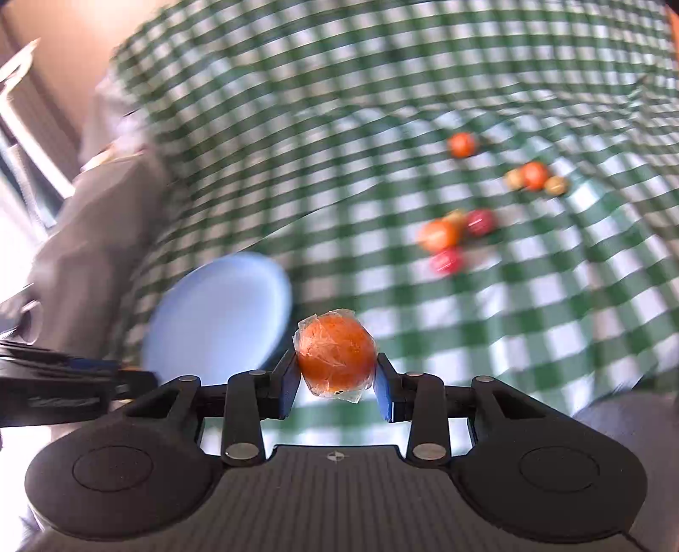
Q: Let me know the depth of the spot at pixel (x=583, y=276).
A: About 25.8cm.
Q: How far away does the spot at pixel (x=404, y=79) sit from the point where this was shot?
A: That's 50.6cm.
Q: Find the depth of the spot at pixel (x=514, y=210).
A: Roughly 34.5cm from the viewpoint.
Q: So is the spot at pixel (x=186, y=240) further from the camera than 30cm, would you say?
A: yes
